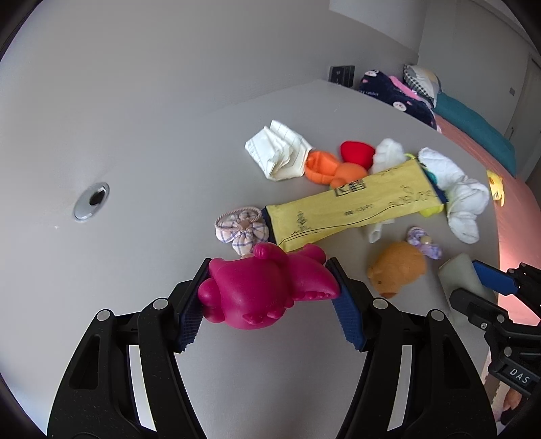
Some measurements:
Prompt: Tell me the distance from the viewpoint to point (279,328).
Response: About 12 centimetres from the camera.

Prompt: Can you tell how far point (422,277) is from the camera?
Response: 14 centimetres or so.

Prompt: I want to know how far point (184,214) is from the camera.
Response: It's 18 centimetres away.

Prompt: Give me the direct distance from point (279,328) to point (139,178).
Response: I'd say 22 centimetres.

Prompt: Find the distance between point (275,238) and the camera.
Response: Looks like 16 centimetres.

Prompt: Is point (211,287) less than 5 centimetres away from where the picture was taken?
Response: no

